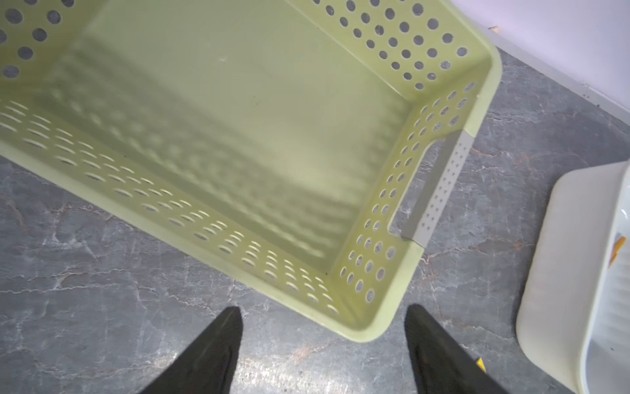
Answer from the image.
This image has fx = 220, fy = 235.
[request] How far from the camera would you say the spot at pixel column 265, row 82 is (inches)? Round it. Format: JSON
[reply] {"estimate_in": 8}
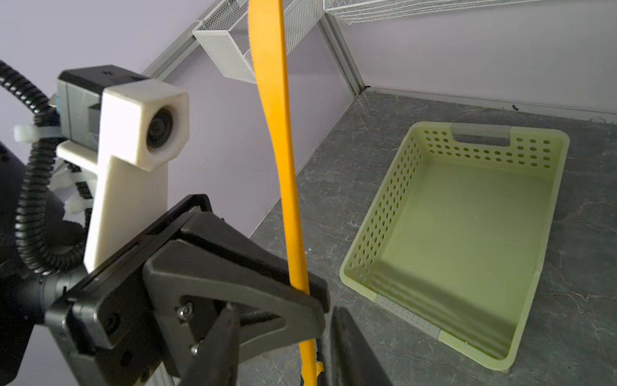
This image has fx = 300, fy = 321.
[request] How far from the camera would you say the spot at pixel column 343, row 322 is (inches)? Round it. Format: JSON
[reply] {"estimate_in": 4}
